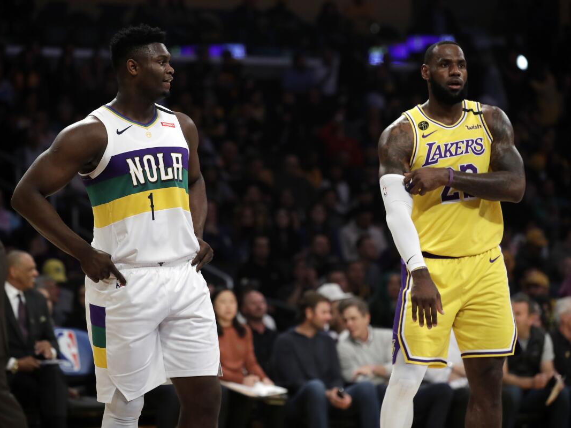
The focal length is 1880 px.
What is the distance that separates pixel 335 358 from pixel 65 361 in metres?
2.34

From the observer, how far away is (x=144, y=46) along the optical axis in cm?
842

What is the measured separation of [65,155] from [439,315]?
91.9 inches

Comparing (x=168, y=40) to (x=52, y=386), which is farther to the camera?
(x=168, y=40)

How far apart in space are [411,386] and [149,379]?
5.33ft

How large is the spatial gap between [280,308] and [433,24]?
584 inches

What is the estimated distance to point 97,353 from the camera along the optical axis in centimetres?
835

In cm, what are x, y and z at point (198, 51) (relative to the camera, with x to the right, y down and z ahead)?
(-135, -251, 2911)

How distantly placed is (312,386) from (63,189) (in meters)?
8.10

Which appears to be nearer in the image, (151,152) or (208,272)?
(151,152)

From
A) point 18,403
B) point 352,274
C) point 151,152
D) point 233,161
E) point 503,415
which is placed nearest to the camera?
point 151,152

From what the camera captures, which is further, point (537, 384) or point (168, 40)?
point (168, 40)

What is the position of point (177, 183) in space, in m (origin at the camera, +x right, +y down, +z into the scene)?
(-0.48, -0.14, 8.41)

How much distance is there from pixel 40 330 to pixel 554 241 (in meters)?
13.1

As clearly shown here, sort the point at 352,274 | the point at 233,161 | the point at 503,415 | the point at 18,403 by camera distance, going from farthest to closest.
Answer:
the point at 233,161 > the point at 352,274 > the point at 503,415 > the point at 18,403

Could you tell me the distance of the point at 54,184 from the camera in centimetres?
807

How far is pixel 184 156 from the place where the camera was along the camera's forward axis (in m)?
8.56

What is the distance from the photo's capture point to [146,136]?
836cm

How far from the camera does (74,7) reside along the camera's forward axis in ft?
102

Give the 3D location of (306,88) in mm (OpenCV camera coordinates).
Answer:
(347, -2040, 30483)

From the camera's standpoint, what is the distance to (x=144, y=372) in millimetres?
8206

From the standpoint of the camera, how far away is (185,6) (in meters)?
31.8

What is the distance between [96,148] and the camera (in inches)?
321
